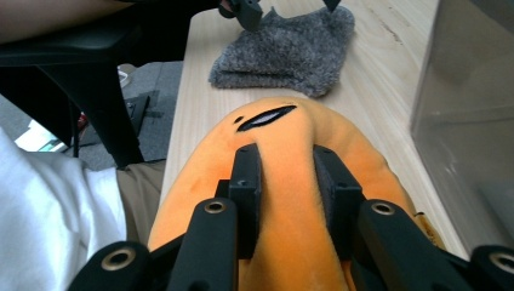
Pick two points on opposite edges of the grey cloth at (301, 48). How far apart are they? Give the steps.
Real size ~ 11.9 cm
Edge pixels: (234, 42), (344, 53)
Apparent size = sqrt((344 - 234)**2 + (53 - 42)**2) = 111 px
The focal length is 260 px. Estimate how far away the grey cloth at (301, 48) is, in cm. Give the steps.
Distance from the camera = focal length * real size / apparent size = 260 * 11.9 / 111 = 27.9 cm
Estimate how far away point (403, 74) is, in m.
0.266
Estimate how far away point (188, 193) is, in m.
0.094
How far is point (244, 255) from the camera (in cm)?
7.7
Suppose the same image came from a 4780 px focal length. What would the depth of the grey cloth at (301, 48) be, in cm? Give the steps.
Distance from the camera = focal length * real size / apparent size = 4780 * 11.9 / 111 = 512.5 cm
